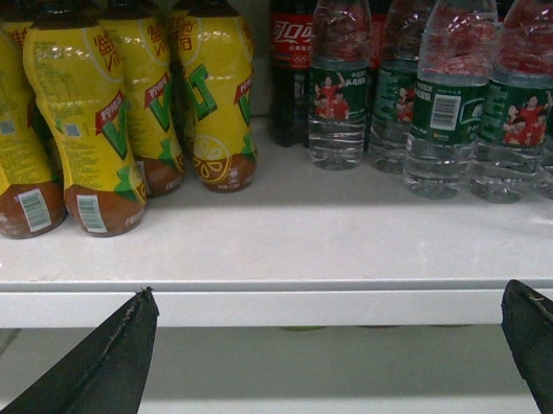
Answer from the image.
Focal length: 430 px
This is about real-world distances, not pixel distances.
Measured point to point, point x=135, y=125 and point x=444, y=212 are 301 millimetres apart.
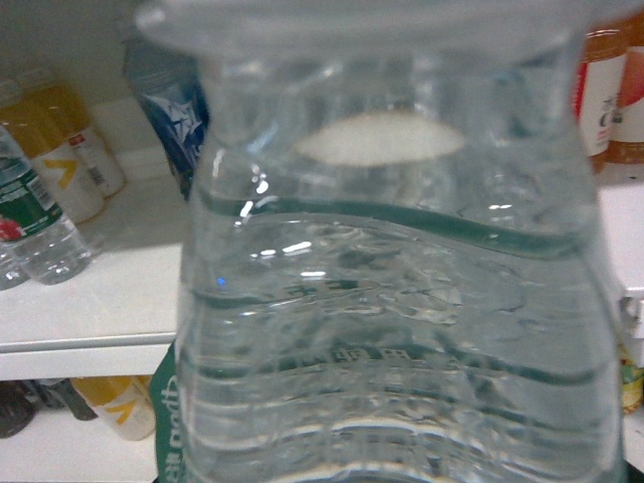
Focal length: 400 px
Measured point to point, point x=45, y=158 and point x=84, y=366 are 279 millimetres apart.
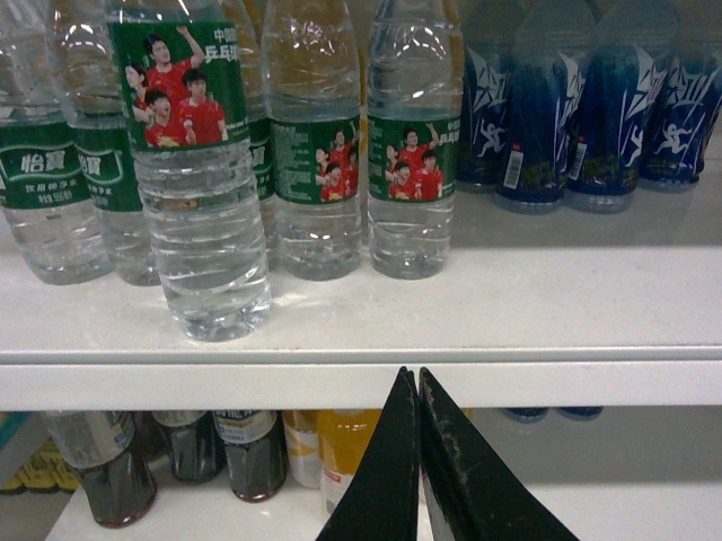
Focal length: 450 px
Measured point to point, point x=690, y=205 and point x=98, y=248 are 564 millimetres apart.
